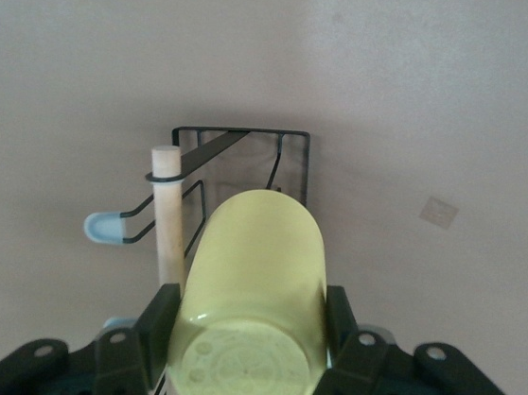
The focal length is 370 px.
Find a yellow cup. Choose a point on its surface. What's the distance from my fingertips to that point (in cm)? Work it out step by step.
Where the fingertips would meet: pixel (255, 302), depth ~ 16.4 cm
Yellow cup: pixel (249, 334), depth ~ 11.7 cm
Ahead = object depth - fingertip depth = 11.7 - 16.4 = -4.7 cm
Right of the fingertips ~ 0.1 cm
Down from the fingertips ~ -0.7 cm
Straight-line distance = sqrt(ahead**2 + right**2 + down**2) = sqrt((-4.7)**2 + 0.1**2 + (-0.7)**2) = 4.8 cm
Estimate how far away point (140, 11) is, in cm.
33.7
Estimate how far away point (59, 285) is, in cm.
42.1
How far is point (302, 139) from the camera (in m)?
0.345
